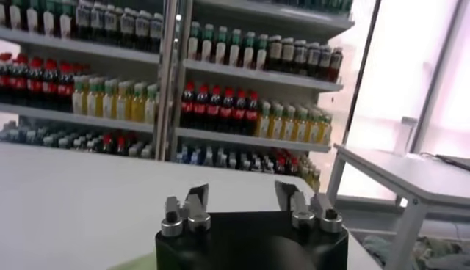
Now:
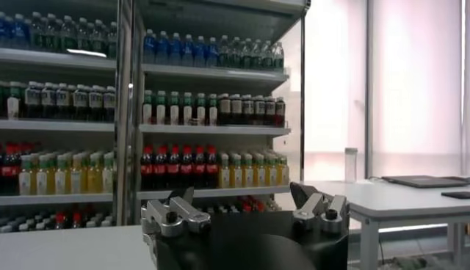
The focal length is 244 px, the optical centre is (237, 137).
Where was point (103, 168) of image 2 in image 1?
[146, 99]
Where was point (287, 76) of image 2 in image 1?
[352, 23]
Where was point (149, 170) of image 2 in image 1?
[189, 108]
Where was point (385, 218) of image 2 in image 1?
[437, 202]
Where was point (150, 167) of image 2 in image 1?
[191, 105]
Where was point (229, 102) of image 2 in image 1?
[280, 46]
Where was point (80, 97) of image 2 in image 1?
[127, 22]
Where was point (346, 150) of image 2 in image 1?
[404, 119]
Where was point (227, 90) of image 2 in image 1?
[280, 32]
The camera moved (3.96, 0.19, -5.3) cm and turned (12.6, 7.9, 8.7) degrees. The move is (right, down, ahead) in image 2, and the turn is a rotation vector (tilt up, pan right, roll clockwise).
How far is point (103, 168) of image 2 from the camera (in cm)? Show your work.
In image 1: (146, 99)
Lens distortion: small
With the camera's turn undone = (146, 99) rotated by (-12.6, -7.9, -8.7) degrees = (105, 170)
Parallax in x = 105 - 103 = 2 px, too small to triangulate
Depth: about 125.5 cm
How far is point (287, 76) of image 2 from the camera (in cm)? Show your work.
In image 1: (352, 23)
Lens distortion: small
With the camera's turn undone = (352, 23) rotated by (-12.6, -7.9, -8.7) degrees = (294, 75)
Parallax in x = 294 - 287 = 7 px, too small to triangulate
Depth: about 153.9 cm
